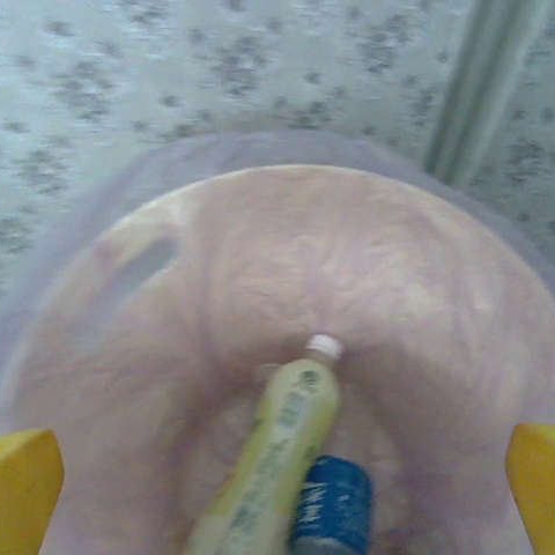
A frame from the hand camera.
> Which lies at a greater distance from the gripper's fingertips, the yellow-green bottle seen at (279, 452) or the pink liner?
the yellow-green bottle
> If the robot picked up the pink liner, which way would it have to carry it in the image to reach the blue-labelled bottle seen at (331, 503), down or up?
down
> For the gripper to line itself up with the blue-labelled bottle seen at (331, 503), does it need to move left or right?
right
